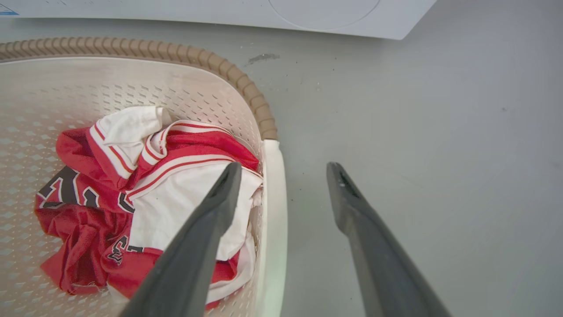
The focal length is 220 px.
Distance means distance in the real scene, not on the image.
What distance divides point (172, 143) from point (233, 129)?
71mm

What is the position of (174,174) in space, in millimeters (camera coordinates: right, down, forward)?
(-111, 19, 231)

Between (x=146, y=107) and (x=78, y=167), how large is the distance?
103 millimetres

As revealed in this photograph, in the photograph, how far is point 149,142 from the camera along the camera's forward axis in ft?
0.78

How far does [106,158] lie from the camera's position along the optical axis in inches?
9.15

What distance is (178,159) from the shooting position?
0.769 feet

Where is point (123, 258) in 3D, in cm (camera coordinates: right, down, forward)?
(-16.9, 11.1, 22.9)

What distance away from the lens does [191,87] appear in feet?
0.69

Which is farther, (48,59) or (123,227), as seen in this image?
(123,227)

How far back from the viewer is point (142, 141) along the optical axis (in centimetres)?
23.8

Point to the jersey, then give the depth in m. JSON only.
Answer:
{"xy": [175, 193], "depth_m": 0.229}

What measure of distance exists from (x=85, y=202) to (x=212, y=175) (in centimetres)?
16.3

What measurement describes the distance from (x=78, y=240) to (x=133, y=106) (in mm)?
163

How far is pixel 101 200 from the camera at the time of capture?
250mm

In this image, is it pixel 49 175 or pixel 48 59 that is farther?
pixel 49 175

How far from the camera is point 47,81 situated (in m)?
0.21

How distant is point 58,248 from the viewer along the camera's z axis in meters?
0.26
